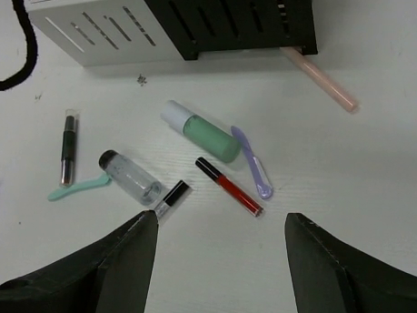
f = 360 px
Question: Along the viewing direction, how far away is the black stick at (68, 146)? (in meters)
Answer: 0.526 meters

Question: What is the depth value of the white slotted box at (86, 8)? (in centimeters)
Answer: 45.2 centimeters

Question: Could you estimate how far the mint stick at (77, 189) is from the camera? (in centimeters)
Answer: 50.3 centimeters

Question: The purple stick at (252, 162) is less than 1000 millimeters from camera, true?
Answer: yes

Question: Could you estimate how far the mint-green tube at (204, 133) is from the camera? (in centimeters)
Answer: 43.2 centimeters

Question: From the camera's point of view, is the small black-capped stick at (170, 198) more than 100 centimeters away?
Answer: no

